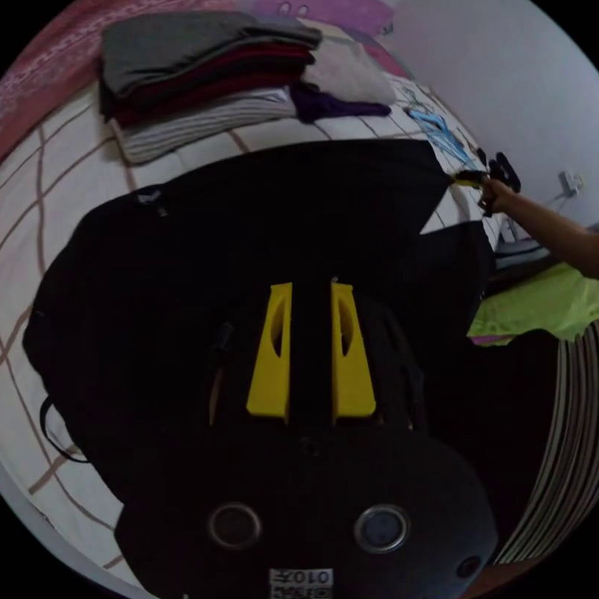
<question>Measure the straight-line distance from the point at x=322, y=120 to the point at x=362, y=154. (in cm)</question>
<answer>13.0</answer>
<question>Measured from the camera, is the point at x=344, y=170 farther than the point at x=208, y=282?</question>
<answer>yep</answer>
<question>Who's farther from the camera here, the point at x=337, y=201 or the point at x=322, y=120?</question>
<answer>point at x=322, y=120</answer>
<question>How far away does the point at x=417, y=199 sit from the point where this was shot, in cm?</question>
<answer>40.3</answer>
